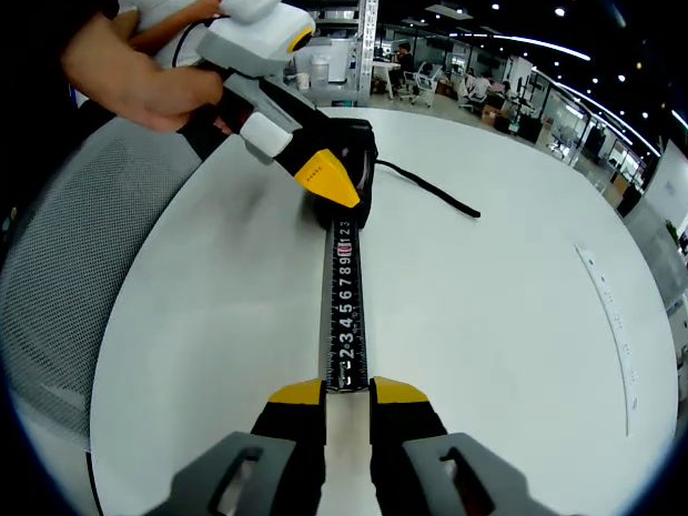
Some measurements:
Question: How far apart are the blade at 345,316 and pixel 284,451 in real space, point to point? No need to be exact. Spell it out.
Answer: Ninety-seven millimetres.

